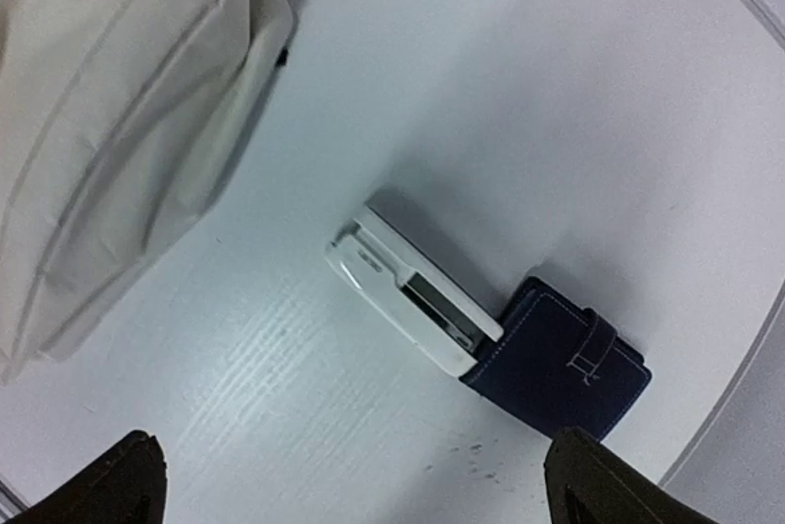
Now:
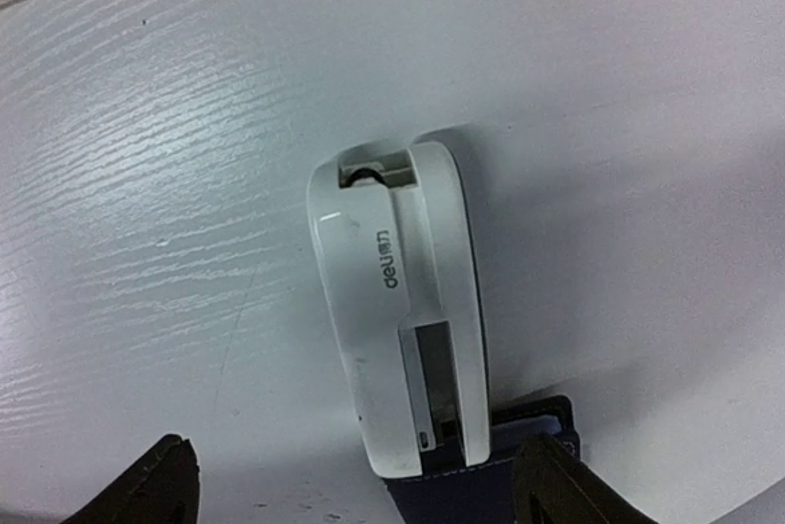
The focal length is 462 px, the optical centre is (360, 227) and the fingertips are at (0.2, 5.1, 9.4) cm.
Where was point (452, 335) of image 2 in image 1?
[425, 277]
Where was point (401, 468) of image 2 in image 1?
[461, 362]
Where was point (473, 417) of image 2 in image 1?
[480, 319]
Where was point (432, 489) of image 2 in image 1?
[498, 371]
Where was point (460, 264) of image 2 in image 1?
[399, 243]
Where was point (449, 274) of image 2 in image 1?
[398, 250]
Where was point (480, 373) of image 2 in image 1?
[458, 291]
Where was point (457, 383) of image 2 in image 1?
[455, 305]
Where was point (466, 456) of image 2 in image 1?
[492, 338]
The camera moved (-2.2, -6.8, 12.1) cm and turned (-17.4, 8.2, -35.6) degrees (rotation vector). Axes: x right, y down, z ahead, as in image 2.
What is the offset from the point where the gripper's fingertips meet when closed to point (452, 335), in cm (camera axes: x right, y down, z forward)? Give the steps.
Same point in image 1: (425, 277)
Lens distortion: small
Without the rotation = (425, 277) rotated by (17.4, -8.2, 35.6) degrees = (364, 153)
Parallax in y = 153 − 335 = -182 px
Pixels from centre = 153 − 227 = -74 px
Depth = (focal length × move down − pixels from centre × move ahead) / parallax = (462 × (-6.8) − (-74) × 12.1) / (-182) = (-3141.6 − (-895.4)) / (-182) = -2246.2 / (-182) = 12.3 cm
Right of the camera = (x − centre x) × depth / focal length = (452 − 360) × 12.3 / 462 = 2.4 cm
Down from the camera = (y − centre y) × depth / focal length = (335 − 227) × 12.3 / 462 = 2.9 cm
Offset = (right, down, depth) − fingertips = (2.4, 2.9, 12.3) − (0.2, 5.1, 9.4) = (2.2, -2.2, 2.9) cm
Would closing now pinch that exact spot? no
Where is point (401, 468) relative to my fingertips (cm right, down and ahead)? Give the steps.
Same point in image 1: (461, 362)
Lens distortion: large, but it mostly cancels out here
Without the rotation = (461, 362) rotated by (17.4, -8.2, 35.6) degrees = (344, 237)
Parallax in y = 237 − 468 = -231 px
Pixels from centre = 237 − 227 = 10 px
Depth = (focal length × move down − pixels from centre × move ahead) / parallax = (462 × (-6.8) − 10 × 12.1) / (-231) = (-3141.6 − 121) / (-231) = -3262.6 / (-231) = 14.1 cm
Right of the camera ≈ 1.4 cm
Down from the camera ≈ 8.1 cm
Offset = (right, down, depth) − fingertips = (1.4, 8.1, 14.1) − (0.2, 5.1, 9.4) = (1.2, 3.0, 4.7) cm
Would closing now pinch that exact spot? no
